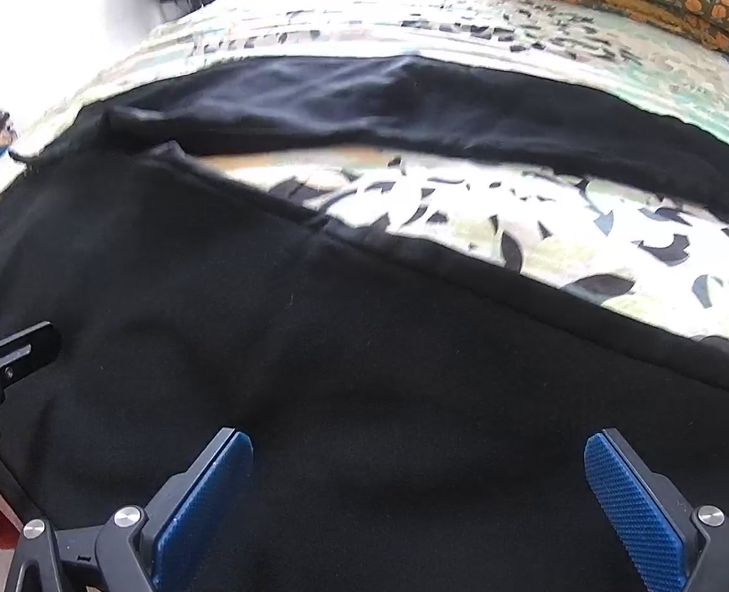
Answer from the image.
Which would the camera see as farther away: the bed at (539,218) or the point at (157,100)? the point at (157,100)
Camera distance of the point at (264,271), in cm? 15.6 cm
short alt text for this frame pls Gripper above black fabric on patterned bedding
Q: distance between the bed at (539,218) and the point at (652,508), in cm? 15.6 cm
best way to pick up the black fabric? Pinch it gently by an edge
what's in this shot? An open gripper with blue-padded fingers is over a black piece of fabric, possibly a garment, lying on a light cover with dark leaf-like shapes.
